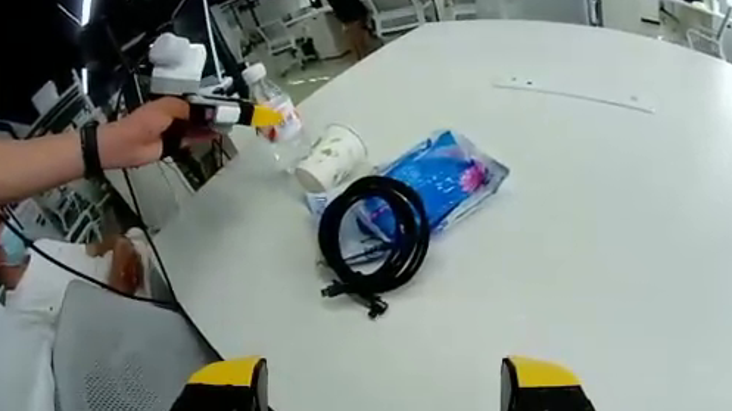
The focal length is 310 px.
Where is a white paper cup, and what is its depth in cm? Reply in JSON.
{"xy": [339, 150], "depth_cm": 38.1}
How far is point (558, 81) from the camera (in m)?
0.46
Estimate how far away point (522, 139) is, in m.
0.37
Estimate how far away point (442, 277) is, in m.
0.27
